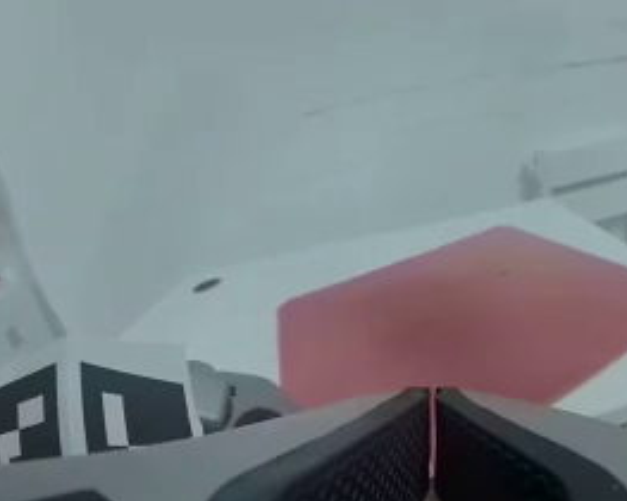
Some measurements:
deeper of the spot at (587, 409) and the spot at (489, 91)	the spot at (489, 91)
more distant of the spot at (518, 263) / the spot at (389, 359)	the spot at (518, 263)
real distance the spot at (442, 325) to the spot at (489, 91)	67.8 cm
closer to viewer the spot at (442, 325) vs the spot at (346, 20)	the spot at (442, 325)
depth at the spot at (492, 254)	51.2 cm
